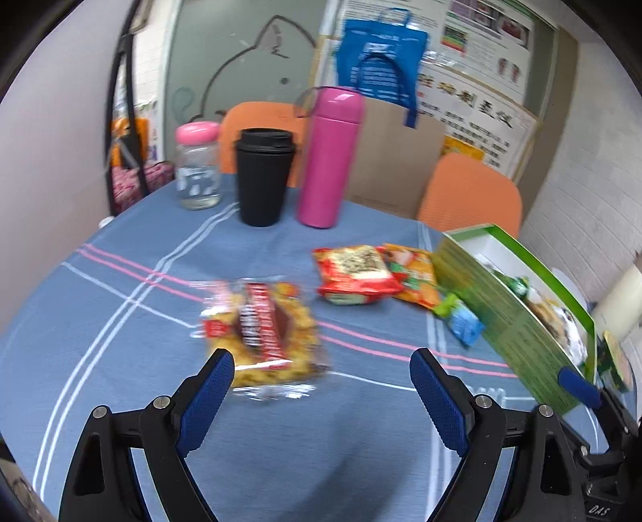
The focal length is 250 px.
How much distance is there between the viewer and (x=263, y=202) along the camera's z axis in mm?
302

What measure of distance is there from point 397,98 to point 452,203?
15.80 inches

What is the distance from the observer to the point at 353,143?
27.7cm

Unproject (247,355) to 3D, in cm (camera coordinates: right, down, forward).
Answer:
(-5.1, 5.1, 16.0)

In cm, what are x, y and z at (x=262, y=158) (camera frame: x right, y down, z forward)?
(-7.0, -14.3, 25.5)

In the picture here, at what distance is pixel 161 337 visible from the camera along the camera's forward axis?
0.587 ft

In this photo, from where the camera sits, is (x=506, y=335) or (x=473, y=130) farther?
(x=473, y=130)

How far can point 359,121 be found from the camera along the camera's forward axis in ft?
0.844

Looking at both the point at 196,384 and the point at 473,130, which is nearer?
the point at 196,384

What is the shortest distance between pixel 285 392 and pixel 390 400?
0.276 feet

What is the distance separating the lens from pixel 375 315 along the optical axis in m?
0.247

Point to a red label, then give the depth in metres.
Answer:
(263, 327), 0.180 metres

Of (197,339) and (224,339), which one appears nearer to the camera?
(224,339)

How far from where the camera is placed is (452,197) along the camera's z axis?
61.0 centimetres

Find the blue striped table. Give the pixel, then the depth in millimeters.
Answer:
(120,313), 182 millimeters

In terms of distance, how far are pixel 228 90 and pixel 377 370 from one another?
49.54 inches

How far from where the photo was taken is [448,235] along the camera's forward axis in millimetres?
271

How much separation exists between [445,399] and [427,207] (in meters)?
0.660

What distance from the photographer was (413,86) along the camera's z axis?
22.31 inches
